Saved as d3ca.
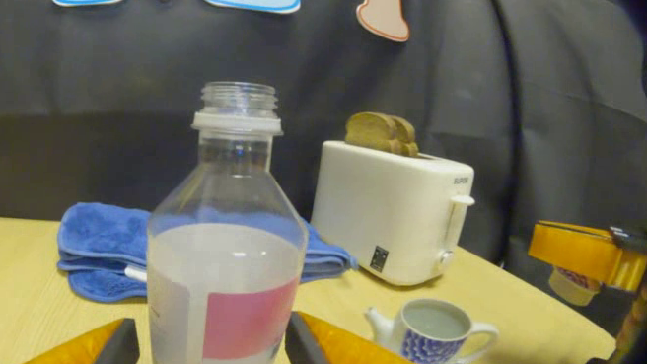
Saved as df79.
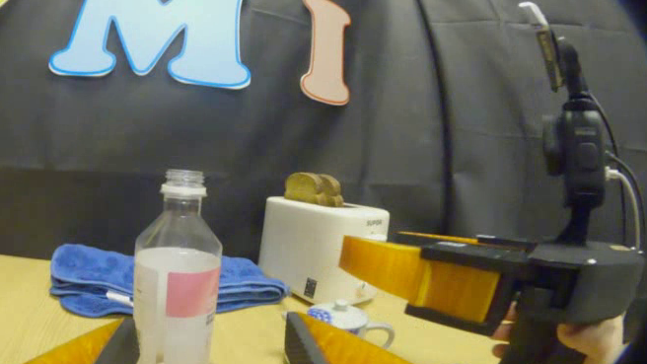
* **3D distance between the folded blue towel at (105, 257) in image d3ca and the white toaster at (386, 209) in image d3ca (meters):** 0.33
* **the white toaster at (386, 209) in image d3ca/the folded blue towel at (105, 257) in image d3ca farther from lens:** white toaster
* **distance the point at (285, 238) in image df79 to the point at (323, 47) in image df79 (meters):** 0.51
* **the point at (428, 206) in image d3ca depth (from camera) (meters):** 0.36
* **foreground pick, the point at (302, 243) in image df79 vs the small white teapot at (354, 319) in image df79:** small white teapot at (354, 319) in image df79
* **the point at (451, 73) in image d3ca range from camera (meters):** 0.64
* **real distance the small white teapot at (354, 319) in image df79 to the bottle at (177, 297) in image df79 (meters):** 0.17
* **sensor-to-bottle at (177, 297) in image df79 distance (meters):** 0.17
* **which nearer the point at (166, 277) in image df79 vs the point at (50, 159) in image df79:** point at (166, 277) in image df79
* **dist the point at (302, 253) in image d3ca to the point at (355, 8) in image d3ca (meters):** 0.56
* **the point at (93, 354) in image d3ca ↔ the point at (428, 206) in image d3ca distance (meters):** 0.35
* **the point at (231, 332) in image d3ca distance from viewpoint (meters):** 0.09
